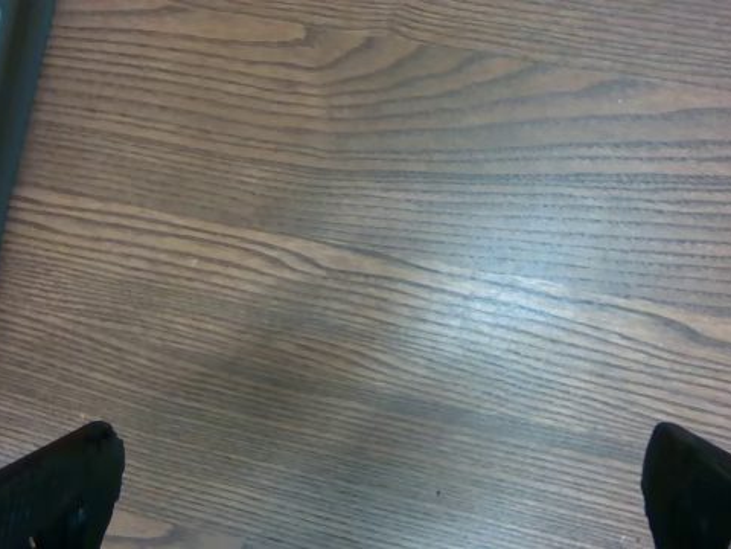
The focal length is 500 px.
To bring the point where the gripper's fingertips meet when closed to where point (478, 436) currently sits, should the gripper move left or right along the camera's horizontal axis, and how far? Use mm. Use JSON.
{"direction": "right", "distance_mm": 57}

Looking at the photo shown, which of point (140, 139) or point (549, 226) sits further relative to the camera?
point (140, 139)

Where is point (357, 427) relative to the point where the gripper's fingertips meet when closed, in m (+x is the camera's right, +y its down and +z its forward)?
(-0.006, 0.046, 0.164)

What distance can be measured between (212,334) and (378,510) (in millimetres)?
128

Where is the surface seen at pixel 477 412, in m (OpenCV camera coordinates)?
(0.058, 0.071, 0.255)

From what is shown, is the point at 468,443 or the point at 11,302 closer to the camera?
the point at 468,443

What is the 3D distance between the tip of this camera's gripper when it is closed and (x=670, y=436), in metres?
0.053

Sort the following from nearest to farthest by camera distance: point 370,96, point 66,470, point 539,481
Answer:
point 66,470 → point 539,481 → point 370,96

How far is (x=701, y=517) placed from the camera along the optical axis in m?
0.072

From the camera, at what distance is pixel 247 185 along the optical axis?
279 millimetres

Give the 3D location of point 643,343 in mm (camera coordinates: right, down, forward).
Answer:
(144, 36, 251)

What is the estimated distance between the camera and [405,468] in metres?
0.255

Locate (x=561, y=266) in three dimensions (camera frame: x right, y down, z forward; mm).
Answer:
(104, -5, 259)

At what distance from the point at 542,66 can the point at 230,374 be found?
24.1 cm

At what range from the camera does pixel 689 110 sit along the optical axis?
26.3cm

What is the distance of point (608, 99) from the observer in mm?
267

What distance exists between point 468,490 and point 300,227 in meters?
0.164

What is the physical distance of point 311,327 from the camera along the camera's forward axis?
267 mm

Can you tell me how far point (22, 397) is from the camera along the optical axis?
0.908ft

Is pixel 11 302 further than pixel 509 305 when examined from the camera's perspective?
Yes

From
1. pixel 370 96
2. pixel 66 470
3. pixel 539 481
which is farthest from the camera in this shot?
pixel 370 96

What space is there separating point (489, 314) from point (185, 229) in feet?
0.570

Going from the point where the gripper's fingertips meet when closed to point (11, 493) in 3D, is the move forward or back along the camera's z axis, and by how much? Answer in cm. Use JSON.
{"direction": "back", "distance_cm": 2.7}

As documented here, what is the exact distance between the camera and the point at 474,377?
257 millimetres

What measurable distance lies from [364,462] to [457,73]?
0.713 ft

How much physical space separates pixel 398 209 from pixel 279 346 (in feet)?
0.322

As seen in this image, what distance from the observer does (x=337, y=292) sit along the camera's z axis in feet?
0.879
